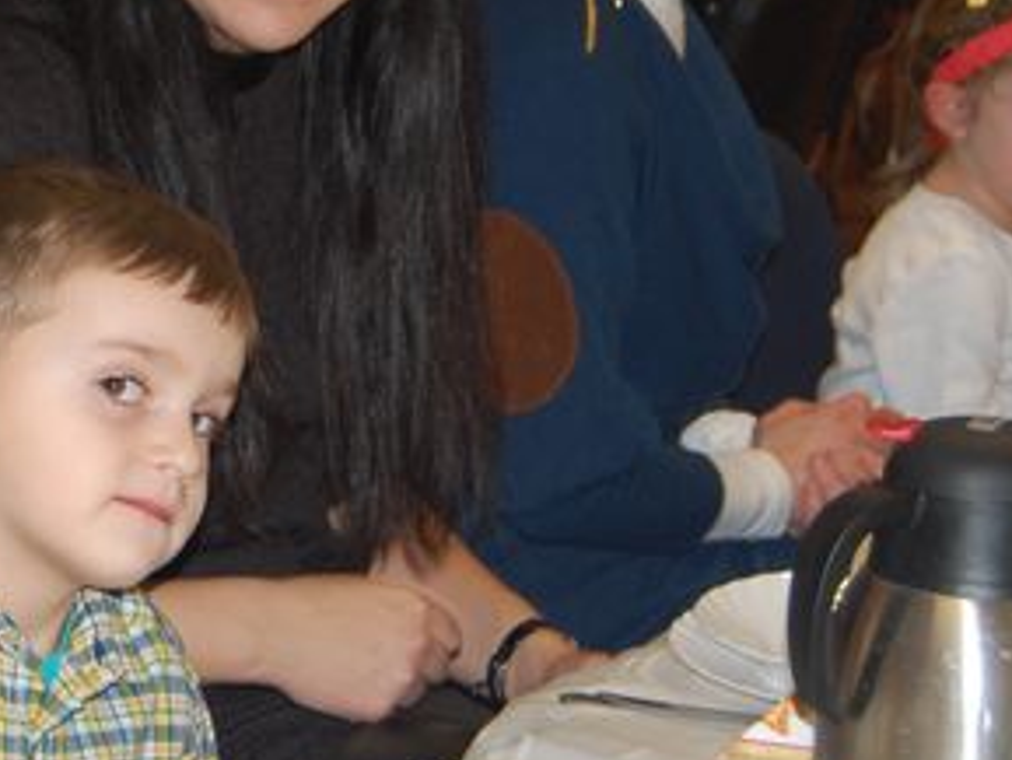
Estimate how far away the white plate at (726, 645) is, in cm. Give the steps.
Opposite edges: (761, 573), (760, 703)
True size ≈ 7.8 cm
Size in the image = √((761 − 760)² + (703 − 573)²) = 130 px
Focal length ≈ 3360 px
Distance = focal length × true size ÷ size in the image = 3360 × 7.8 ÷ 130 = 201.6 cm
